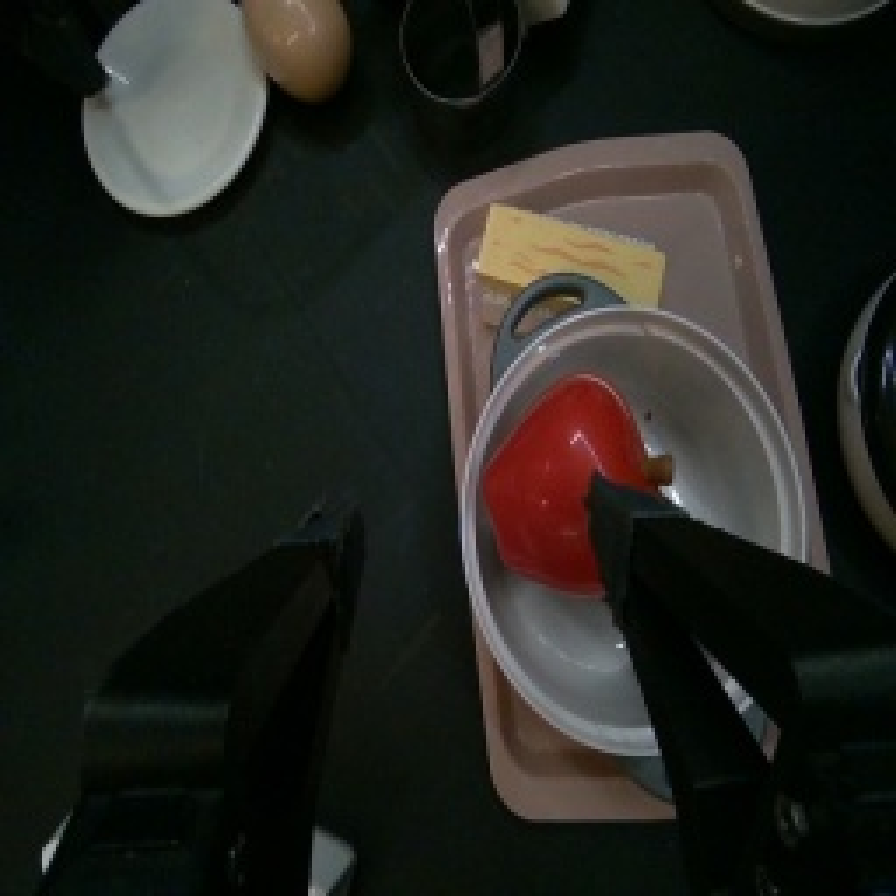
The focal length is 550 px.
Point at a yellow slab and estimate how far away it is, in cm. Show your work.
Location: (572, 253)
Endpoints: (482, 243), (658, 287)
Apparent size = sqrt((658 - 482)^2 + (287 - 243)^2) = 181 px
Actual size: about 7.5 cm
Depth = focal length * actual size / apparent size = 550 * 7.5 / 181 = 22.8 cm
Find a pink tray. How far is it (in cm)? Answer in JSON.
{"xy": [705, 253], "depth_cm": 26.5}
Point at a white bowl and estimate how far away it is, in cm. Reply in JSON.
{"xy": [719, 456], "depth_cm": 21.6}
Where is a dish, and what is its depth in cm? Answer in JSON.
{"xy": [176, 106], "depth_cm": 31.0}
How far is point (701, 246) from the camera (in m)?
0.27
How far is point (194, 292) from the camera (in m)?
0.29
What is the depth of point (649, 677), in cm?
11.5
